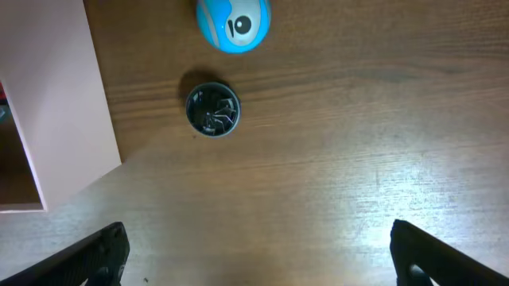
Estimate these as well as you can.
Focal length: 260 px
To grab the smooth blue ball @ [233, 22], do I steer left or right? left
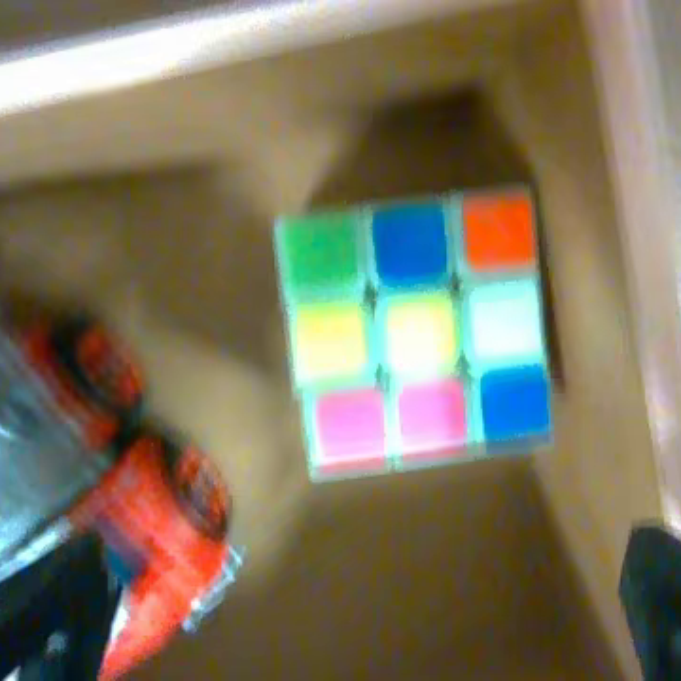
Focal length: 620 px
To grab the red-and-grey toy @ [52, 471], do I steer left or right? left
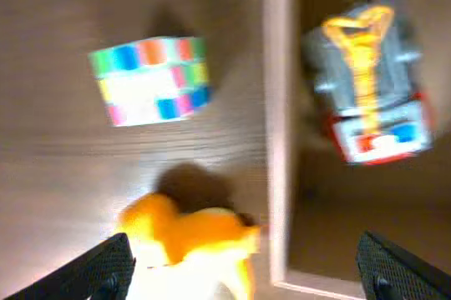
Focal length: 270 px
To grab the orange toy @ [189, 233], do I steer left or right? left
